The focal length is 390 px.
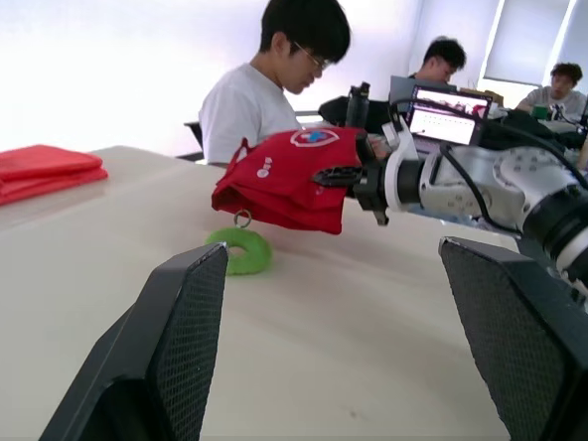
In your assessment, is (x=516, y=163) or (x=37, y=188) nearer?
(x=516, y=163)

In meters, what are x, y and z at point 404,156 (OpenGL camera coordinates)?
(0.115, 0.066, -0.403)

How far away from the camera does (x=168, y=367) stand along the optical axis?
0.208ft

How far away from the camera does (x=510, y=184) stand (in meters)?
0.327

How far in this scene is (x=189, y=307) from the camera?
73 millimetres

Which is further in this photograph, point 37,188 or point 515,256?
point 37,188

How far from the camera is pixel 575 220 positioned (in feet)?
0.961

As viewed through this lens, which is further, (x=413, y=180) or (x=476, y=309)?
(x=413, y=180)

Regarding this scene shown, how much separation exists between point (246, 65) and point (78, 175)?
0.560 metres

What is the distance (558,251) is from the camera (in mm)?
298

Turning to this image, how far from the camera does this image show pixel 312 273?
1.410 feet

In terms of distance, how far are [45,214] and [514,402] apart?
0.557 meters

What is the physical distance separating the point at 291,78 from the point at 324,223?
0.691m

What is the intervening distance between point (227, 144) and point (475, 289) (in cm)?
87.2

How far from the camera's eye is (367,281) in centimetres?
42.8

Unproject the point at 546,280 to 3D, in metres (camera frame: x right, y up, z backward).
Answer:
(0.046, -0.011, -0.070)

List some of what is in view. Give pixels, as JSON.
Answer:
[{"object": "laptop", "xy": [448, 114]}]

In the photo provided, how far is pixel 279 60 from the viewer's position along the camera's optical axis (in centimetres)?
98.1
